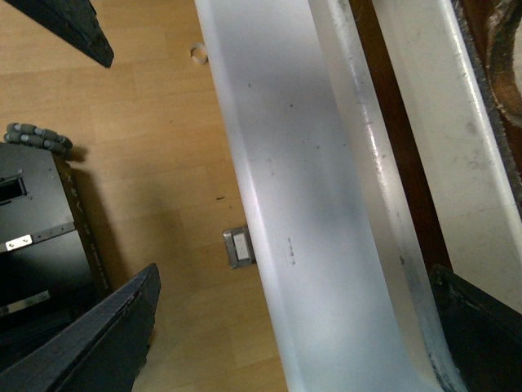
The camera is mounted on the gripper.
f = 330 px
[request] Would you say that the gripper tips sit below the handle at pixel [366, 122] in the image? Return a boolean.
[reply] True.
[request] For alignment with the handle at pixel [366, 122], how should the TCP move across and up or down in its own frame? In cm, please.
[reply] Right 2.5 cm; up 4.0 cm.
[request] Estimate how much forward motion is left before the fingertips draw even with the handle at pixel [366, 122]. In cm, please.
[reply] Approx. 2.3 cm.
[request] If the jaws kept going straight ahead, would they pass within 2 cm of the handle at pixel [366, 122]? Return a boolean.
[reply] False
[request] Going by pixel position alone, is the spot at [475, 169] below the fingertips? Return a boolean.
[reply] False.
